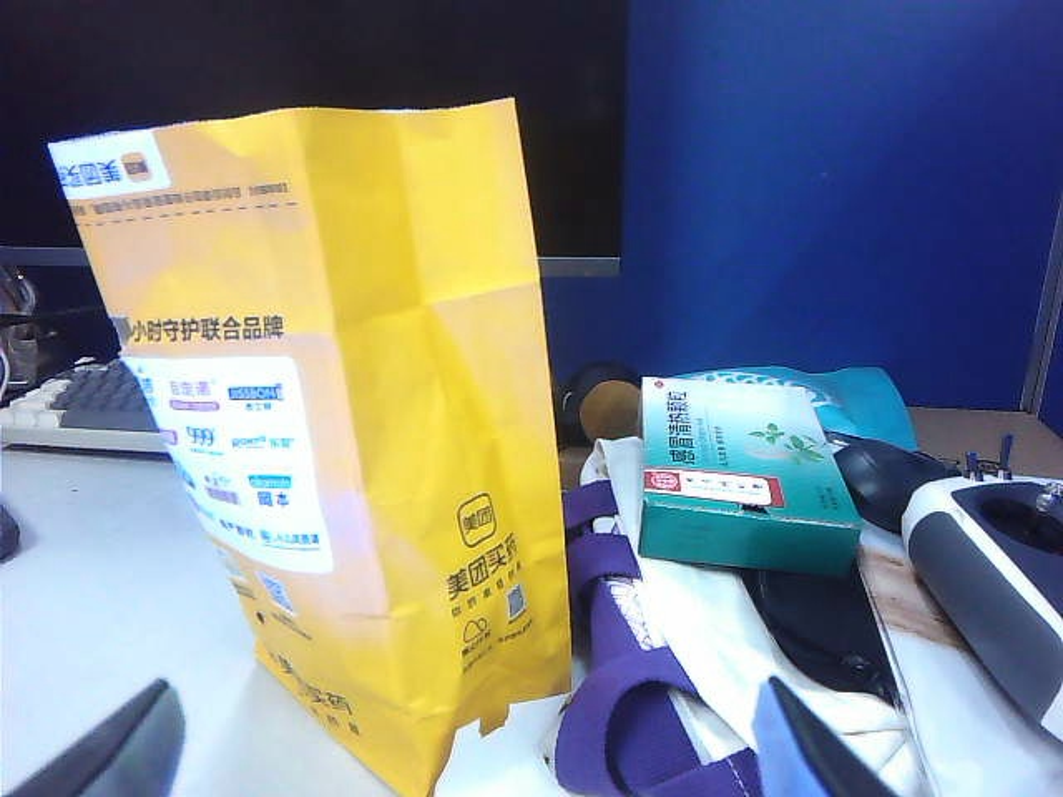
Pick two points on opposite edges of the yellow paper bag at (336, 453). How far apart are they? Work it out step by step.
True span ≈ 15.5 cm
Opposite edges: (181, 476), (552, 422)
Span in pixels = √((552 − 181)² + (476 − 422)²) = 375 px
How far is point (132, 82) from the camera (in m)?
0.59
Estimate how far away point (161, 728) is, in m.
0.09
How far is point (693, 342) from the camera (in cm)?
72.6
